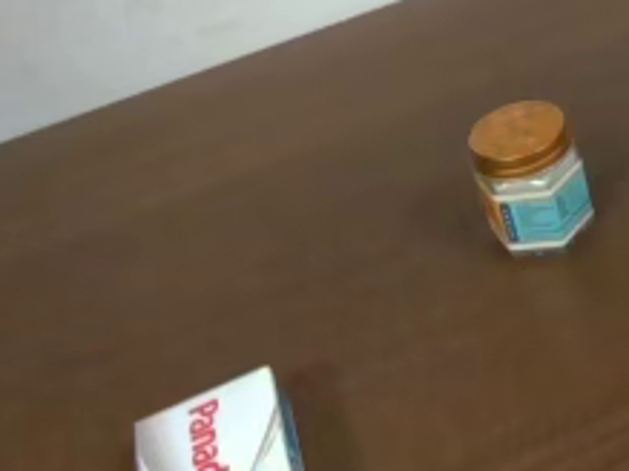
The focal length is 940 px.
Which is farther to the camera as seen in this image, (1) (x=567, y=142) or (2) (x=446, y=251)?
(2) (x=446, y=251)

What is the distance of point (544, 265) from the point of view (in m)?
0.365

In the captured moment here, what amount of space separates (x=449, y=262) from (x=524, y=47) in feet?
0.590

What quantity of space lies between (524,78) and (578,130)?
0.064 m

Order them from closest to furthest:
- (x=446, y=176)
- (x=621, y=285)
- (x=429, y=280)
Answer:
(x=621, y=285) → (x=429, y=280) → (x=446, y=176)

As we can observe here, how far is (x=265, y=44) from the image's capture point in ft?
2.071

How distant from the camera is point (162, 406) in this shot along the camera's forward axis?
0.388 metres

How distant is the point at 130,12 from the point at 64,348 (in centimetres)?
25.7

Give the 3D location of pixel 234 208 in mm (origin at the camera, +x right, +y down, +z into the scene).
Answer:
(-38, -14, 484)

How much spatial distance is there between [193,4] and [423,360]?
347mm

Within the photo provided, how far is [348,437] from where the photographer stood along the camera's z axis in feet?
1.099

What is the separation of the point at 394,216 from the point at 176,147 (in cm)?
18.0

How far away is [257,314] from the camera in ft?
1.349

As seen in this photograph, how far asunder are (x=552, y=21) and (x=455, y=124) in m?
0.105

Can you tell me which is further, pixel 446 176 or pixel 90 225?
pixel 90 225

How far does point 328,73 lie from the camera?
569mm

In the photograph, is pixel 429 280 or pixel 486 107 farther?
pixel 486 107

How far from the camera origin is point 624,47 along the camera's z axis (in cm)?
47.3

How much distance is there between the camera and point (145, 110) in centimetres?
61.8

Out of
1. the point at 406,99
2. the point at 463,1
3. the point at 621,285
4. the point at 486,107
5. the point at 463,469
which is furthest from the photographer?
the point at 463,1

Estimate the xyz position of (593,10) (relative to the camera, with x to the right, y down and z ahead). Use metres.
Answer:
(0.160, -0.130, 0.516)

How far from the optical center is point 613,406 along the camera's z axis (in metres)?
0.300

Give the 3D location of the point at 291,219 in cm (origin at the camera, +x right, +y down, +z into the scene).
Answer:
(-0.9, -0.8, 45.8)
